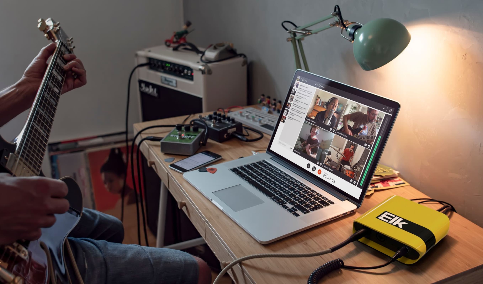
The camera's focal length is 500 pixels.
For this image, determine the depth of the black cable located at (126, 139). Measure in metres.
2.22 m

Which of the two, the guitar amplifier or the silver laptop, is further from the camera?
the guitar amplifier

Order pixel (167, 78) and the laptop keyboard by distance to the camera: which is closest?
the laptop keyboard

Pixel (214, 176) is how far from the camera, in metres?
1.27 m

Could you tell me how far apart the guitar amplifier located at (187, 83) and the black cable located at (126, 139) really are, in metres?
0.52 m

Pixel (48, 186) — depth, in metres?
0.96 m

